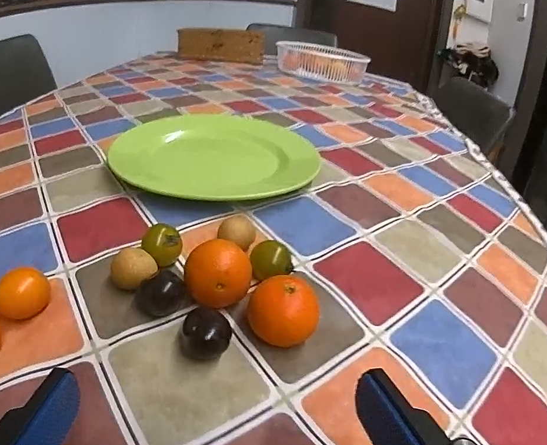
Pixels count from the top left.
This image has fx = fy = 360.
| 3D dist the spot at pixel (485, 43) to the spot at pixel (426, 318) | 2418 mm |
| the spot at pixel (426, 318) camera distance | 232 mm |
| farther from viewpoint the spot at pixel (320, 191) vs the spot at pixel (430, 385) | The spot at pixel (320, 191) |
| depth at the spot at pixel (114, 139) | 420 mm |
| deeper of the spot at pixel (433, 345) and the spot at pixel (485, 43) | The spot at pixel (485, 43) |
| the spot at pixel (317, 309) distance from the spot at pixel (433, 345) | 89 mm |
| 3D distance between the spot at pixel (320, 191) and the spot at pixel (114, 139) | 263 mm |
